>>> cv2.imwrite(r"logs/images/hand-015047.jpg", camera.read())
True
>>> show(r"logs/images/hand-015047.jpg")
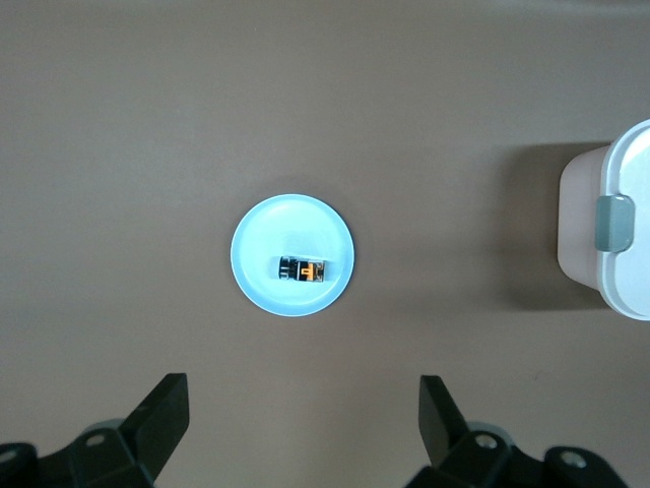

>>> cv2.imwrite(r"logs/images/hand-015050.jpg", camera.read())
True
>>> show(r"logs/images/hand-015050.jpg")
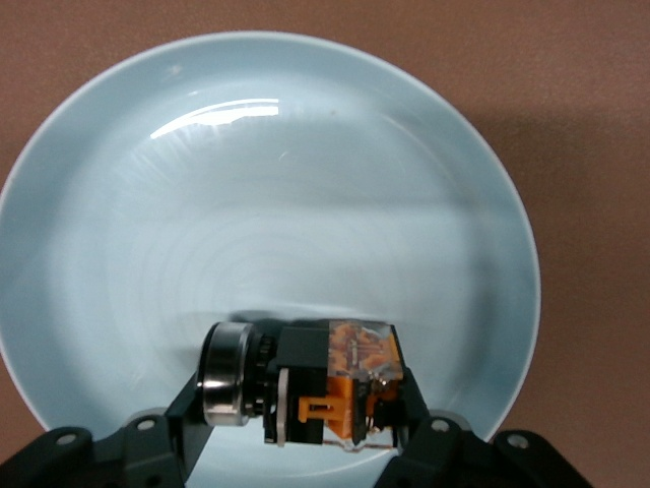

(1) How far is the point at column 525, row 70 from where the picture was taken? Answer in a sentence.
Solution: Along the camera's viewing axis, the point at column 525, row 70 is 0.130 m out.
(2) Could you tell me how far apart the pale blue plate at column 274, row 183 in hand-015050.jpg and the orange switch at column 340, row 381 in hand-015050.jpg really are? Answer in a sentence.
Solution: As the crow flies, the pale blue plate at column 274, row 183 in hand-015050.jpg to the orange switch at column 340, row 381 in hand-015050.jpg is 0.068 m.
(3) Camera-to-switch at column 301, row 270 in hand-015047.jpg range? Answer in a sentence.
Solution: The z-distance from the camera to the switch at column 301, row 270 in hand-015047.jpg is 0.578 m.
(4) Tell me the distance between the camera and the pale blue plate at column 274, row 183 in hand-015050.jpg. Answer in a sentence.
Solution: The pale blue plate at column 274, row 183 in hand-015050.jpg lies at roughly 0.135 m from the camera.
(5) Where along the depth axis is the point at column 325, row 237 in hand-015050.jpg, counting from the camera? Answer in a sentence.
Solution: The point at column 325, row 237 in hand-015050.jpg appears at a camera distance of 0.140 m.
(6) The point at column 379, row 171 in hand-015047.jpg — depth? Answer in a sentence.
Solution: The camera's distance to the point at column 379, row 171 in hand-015047.jpg comes out to 0.597 m.
